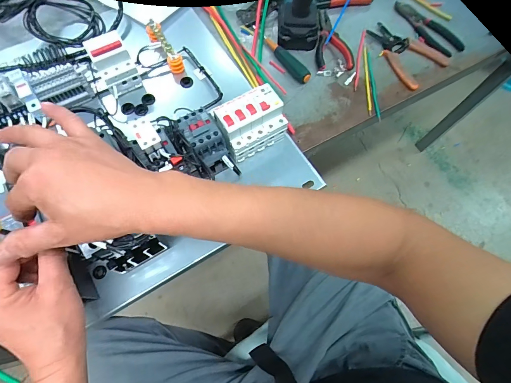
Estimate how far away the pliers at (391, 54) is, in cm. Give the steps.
Opposite edges: (367, 29), (416, 90)
Physical size across the line of sight ≈ 14.5 cm
Size in pixels = √((416 - 367)² + (90 - 29)²) = 78 px
Focal length ≈ 300 px
Depth = focal length × physical size / size in pixels = 300 × 14.5 / 78 = 55.8 cm
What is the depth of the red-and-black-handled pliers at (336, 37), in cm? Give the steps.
Opposite edges: (322, 10), (321, 71)
Physical size across the line of sight ≈ 11.5 cm
Size in pixels = √((322 - 321)² + (71 - 10)²) = 61 px
Depth = focal length × physical size / size in pixels = 300 × 11.5 / 61 = 56.6 cm
